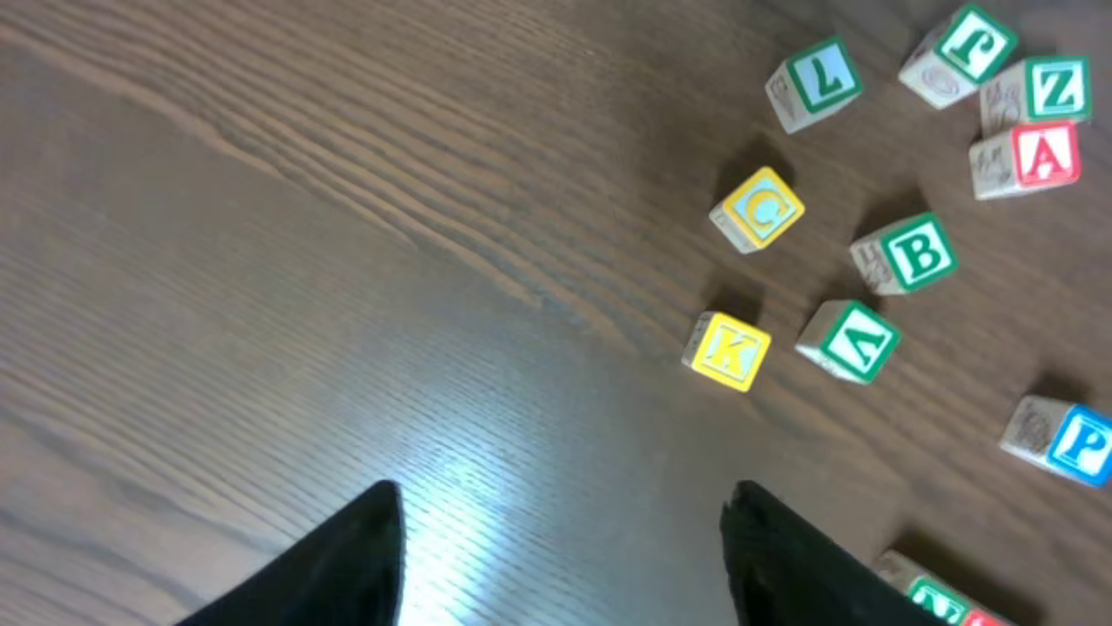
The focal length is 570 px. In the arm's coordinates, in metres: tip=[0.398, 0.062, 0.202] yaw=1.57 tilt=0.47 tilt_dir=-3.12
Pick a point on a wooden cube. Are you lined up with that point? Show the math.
Wooden cube: at (906, 258)
Where the gripper would land: (562, 382)
Offset right in the image ≈ 0.164 m
Offset up in the image ≈ 0.065 m
Image right, in the arm's axes = (cos(yaw), sin(yaw)) = (cos(1.57), sin(1.57)) = (0.001, 1.000)
Image up, in the arm's axes = (-sin(yaw), cos(yaw)) = (-1.000, 0.001)
Move = offset right × image right + offset up × image up = 0.164 × (0.001, 1.000) + 0.065 × (-1.000, 0.001) = (-0.065, 0.164) m
Target = tip + move = (0.398, 0.062) + (-0.065, 0.164) = (0.333, 0.226) m
Distance to move = √((-0.065)² + 0.164²) = 0.176 m
Lined up (within 0.02 m)? 0.176 ≥ 0.02, so no
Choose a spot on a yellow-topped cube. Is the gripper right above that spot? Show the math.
Yellow-topped cube: at (727, 346)
Where the gripper would land: (562, 382)
Offset right in the image ≈ 0.079 m
Offset up in the image ≈ 0.021 m
Image right, in the arm's axes = (cos(yaw), sin(yaw)) = (cos(1.57), sin(1.57)) = (0.001, 1.000)
Image up, in the arm's axes = (-sin(yaw), cos(yaw)) = (-1.000, 0.001)
Move = offset right × image right + offset up × image up = 0.079 × (0.001, 1.000) + 0.021 × (-1.000, 0.001) = (-0.021, 0.079) m
Target = tip + move = (0.398, 0.062) + (-0.021, 0.079) = (0.377, 0.141) m
Distance to move = √((-0.021)² + 0.079²) = 0.082 m
Lined up (within 0.02 m)? 0.082 ≥ 0.02, so no
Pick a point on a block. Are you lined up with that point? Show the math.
Block: at (812, 86)
Where the gripper would land: (562, 382)
Offset right in the image ≈ 0.118 m
Offset up in the image ≈ 0.147 m
Image right, in the arm's axes = (cos(yaw), sin(yaw)) = (cos(1.57), sin(1.57)) = (0.001, 1.000)
Image up, in the arm's axes = (-sin(yaw), cos(yaw)) = (-1.000, 0.001)
Move = offset right × image right + offset up × image up = 0.118 × (0.001, 1.000) + 0.147 × (-1.000, 0.001) = (-0.147, 0.118) m
Target = tip + move = (0.398, 0.062) + (-0.147, 0.118) = (0.251, 0.180) m
Distance to move = √((-0.147)² + 0.118²) = 0.189 m
Lined up (within 0.02 m)? 0.189 ≥ 0.02, so no
